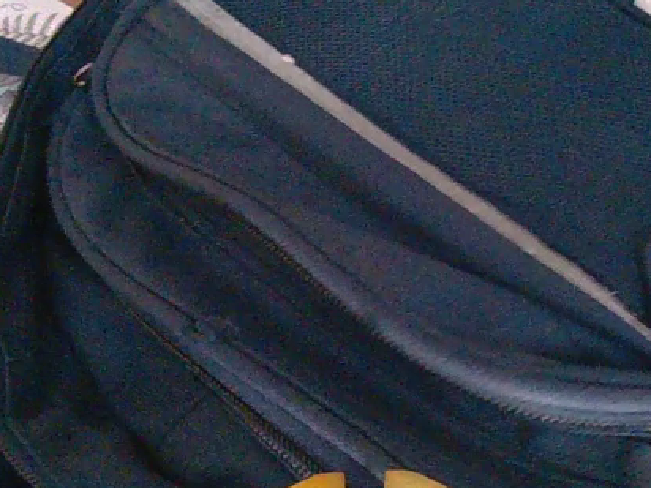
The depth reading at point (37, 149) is 0.197 meters.
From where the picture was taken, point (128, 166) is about 0.182 meters away.
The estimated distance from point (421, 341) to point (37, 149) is 0.143 meters.
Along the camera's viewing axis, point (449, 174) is 0.169 meters out.
